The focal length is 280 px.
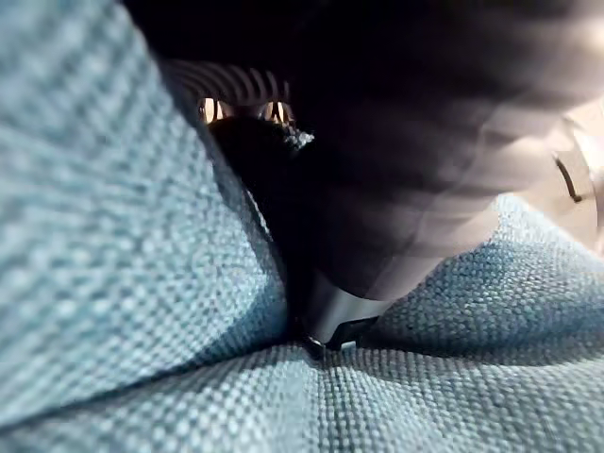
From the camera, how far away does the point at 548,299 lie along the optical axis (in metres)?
0.076

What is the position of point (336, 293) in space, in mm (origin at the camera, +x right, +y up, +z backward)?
(6, -14, -69)

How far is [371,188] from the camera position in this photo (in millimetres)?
64

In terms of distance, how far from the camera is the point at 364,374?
73 millimetres

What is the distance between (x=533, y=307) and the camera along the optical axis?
0.248 feet

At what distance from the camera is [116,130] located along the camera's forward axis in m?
0.044

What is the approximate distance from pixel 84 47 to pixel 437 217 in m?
0.070

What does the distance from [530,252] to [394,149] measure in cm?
5.6

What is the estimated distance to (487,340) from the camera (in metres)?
0.076

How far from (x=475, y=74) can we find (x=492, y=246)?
0.050m

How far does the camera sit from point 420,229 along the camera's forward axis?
6.8 centimetres

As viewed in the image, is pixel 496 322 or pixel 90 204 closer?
pixel 90 204

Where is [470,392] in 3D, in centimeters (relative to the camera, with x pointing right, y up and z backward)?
(3.8, -3.7, -6.7)

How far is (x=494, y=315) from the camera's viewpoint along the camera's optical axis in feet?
0.248

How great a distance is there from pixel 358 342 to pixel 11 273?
7.4cm

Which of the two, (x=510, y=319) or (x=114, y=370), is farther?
(x=510, y=319)

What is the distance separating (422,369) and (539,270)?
1.68 inches

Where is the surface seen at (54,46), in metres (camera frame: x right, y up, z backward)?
(-0.032, 0.023, -0.035)

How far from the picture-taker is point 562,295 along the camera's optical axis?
76 millimetres

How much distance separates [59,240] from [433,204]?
67mm

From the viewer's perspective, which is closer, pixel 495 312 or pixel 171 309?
pixel 171 309
